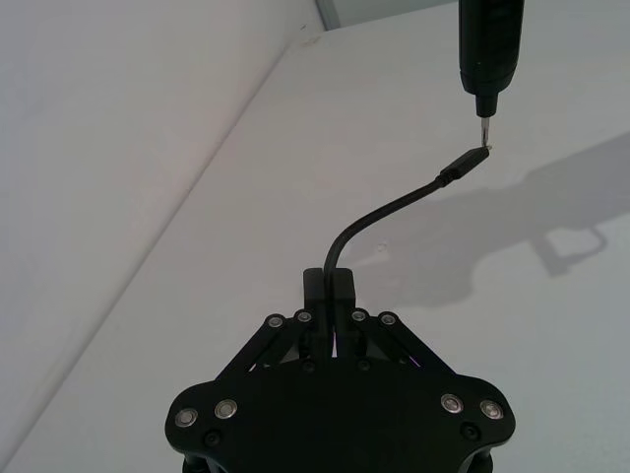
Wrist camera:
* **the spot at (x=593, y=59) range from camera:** 384 millimetres
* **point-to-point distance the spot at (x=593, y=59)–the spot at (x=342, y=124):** 267 millimetres
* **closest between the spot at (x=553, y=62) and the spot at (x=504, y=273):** The spot at (x=504, y=273)
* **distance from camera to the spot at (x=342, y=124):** 485 millimetres
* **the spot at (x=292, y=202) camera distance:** 428 millimetres
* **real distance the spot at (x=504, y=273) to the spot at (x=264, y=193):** 280 millimetres
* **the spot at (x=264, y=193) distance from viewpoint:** 461 millimetres
